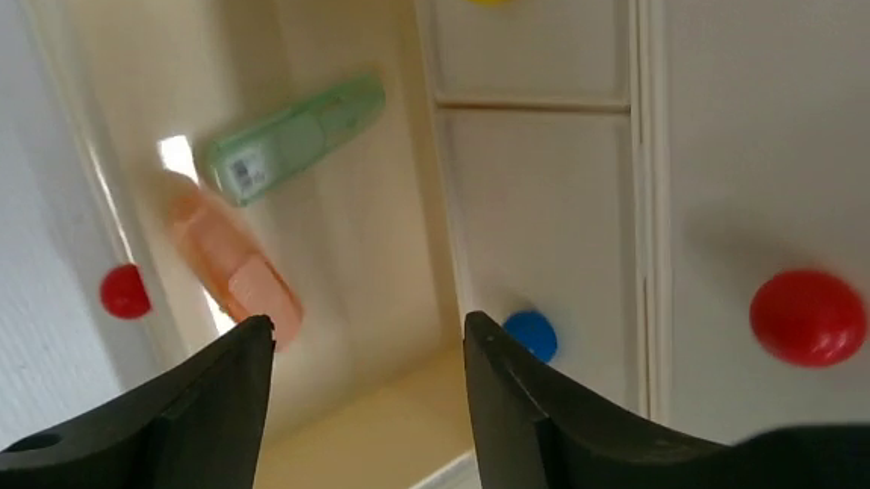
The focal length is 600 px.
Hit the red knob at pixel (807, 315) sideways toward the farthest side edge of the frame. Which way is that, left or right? Left.
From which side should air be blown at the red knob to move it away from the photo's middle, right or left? Left.
